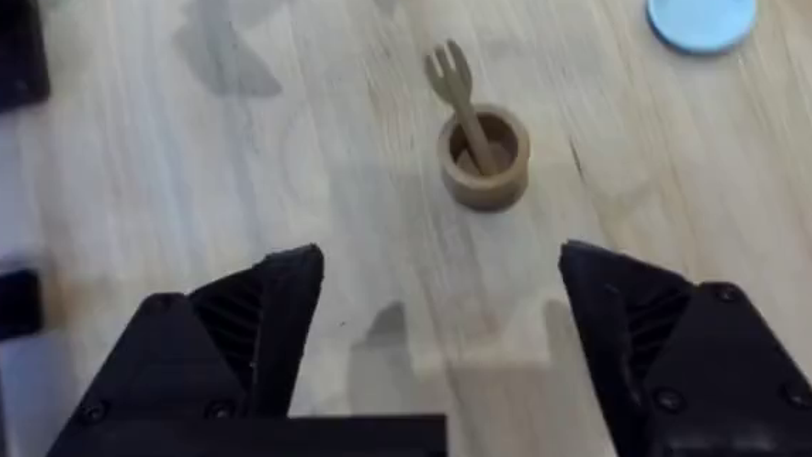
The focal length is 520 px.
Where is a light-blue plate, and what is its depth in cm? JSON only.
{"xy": [702, 9], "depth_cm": 39.1}
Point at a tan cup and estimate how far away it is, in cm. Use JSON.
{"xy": [485, 157], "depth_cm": 34.5}
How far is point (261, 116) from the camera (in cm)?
39.5
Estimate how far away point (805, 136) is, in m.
0.379
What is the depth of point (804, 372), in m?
0.357
